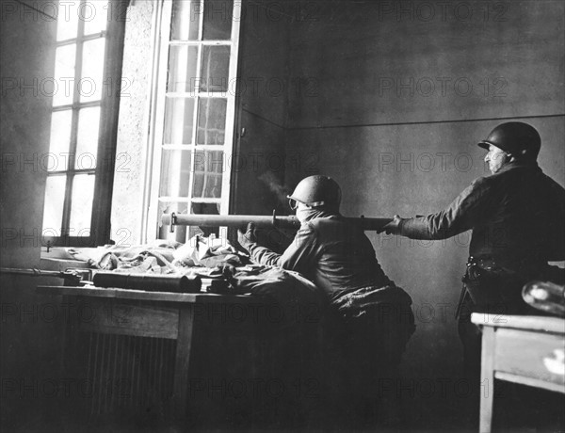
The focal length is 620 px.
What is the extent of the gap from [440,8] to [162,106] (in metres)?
3.21

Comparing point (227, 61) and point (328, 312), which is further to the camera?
point (227, 61)

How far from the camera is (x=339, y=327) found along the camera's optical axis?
4344mm

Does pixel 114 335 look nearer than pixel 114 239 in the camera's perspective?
Yes

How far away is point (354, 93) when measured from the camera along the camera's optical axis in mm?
6906

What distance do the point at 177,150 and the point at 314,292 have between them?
6.62 ft

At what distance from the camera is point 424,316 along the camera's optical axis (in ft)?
20.8

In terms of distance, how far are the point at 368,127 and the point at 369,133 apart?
2.6 inches

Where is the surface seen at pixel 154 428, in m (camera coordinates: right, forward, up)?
(-0.70, 3.43, -1.17)

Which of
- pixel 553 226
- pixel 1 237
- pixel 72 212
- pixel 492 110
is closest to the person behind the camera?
pixel 1 237

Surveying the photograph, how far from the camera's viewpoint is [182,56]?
5.53 m

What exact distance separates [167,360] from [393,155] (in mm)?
3759

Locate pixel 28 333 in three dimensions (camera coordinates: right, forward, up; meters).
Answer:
(-1.49, 3.67, -0.69)

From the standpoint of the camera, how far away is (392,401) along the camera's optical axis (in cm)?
504

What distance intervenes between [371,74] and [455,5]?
1.11 metres

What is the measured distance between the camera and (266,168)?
264 inches

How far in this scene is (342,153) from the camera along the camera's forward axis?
22.6 feet

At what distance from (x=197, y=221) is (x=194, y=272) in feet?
3.32

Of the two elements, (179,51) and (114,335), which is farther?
(179,51)

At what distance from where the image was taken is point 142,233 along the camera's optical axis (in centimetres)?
524

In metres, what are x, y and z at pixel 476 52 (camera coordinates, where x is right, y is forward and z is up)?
(1.98, 6.38, 1.68)

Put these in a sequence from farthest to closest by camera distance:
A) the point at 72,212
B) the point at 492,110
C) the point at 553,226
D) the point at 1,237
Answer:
the point at 492,110, the point at 72,212, the point at 553,226, the point at 1,237

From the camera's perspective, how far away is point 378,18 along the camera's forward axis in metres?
6.86
